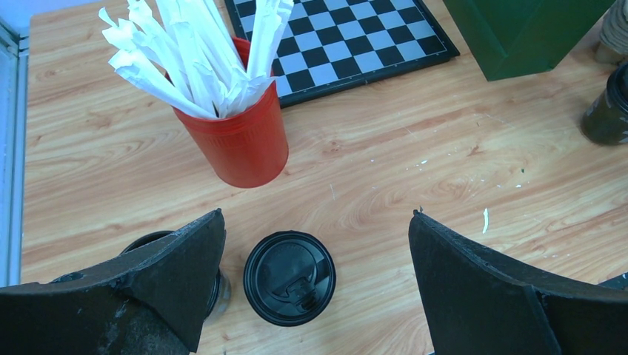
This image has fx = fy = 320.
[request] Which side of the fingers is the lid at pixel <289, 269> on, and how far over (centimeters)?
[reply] Left 3.0 centimeters
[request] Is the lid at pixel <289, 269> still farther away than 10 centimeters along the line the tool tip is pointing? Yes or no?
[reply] No
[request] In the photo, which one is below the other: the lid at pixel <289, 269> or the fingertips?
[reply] The lid at pixel <289, 269>
